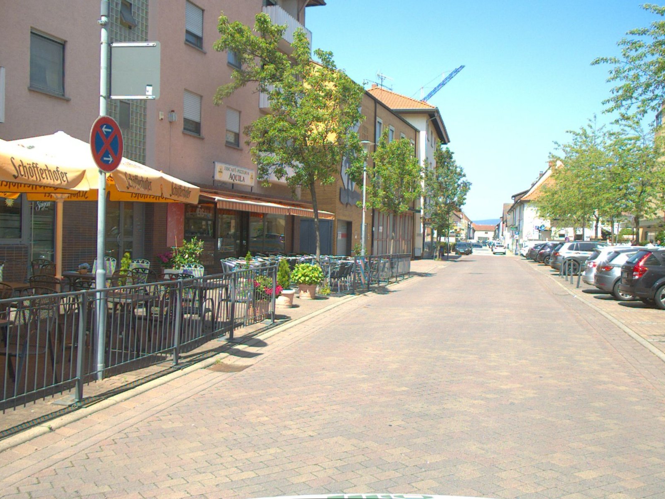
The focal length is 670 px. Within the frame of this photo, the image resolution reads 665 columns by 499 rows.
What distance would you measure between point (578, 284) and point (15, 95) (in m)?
19.2

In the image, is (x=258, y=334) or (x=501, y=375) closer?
(x=501, y=375)

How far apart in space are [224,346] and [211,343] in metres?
0.37

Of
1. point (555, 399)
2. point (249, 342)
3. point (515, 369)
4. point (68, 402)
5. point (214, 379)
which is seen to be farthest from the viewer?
point (249, 342)

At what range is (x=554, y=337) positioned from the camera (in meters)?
11.4

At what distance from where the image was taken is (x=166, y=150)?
69.7 feet

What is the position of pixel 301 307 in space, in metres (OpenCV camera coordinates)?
(-0.67, 1.20, 14.77)

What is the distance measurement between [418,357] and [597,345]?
11.7 feet

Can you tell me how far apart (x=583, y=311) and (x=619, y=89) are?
9.75m

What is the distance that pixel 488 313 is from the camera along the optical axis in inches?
571

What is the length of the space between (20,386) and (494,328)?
8136mm

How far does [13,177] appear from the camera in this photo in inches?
249

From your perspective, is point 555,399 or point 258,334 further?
point 258,334

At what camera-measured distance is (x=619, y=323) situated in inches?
529

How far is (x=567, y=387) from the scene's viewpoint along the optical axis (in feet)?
24.7

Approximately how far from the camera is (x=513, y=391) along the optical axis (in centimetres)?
719

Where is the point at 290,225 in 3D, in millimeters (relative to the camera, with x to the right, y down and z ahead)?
(-1921, -1041, 30837)

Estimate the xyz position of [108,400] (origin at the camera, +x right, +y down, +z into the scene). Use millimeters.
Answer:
(-2166, 1388, 6528)

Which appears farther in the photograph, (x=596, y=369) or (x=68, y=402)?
(x=596, y=369)

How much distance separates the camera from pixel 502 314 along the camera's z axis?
573 inches

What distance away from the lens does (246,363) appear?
29.3ft

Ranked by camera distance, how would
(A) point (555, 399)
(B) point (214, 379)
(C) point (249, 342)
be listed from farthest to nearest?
(C) point (249, 342), (B) point (214, 379), (A) point (555, 399)

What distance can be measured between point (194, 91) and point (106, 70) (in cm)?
1584
